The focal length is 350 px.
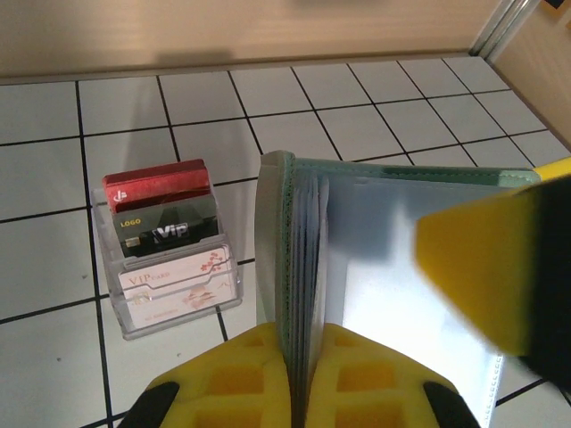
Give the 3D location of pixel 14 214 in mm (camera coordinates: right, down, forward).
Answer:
(-263, -2, 341)

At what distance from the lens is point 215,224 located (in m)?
0.32

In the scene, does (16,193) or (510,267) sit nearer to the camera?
(510,267)

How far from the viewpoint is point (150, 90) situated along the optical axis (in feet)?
1.52

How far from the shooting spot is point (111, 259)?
310mm

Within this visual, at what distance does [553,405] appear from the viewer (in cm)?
33.6

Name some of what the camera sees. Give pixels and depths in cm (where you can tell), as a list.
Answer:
- card holder (285, 222): 7.9 cm
- black card (169, 234): 31.3 cm
- red card (155, 185): 30.2 cm
- clear stand (169, 308)
- pale card (174, 284): 29.7 cm

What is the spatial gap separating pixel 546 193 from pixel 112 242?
0.30 meters

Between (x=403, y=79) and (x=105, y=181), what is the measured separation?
494 mm

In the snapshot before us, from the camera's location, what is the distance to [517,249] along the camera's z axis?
0.07 meters

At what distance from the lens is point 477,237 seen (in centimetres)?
7.6

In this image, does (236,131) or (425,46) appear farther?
(425,46)

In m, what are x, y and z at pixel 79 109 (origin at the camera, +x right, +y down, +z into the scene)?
(-0.249, -0.130, 0.427)

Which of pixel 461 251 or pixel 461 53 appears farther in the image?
pixel 461 53

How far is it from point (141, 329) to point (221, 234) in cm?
10.5

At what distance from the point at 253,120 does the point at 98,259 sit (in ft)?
0.84

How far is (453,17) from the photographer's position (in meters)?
0.62

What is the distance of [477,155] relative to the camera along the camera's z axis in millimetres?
514
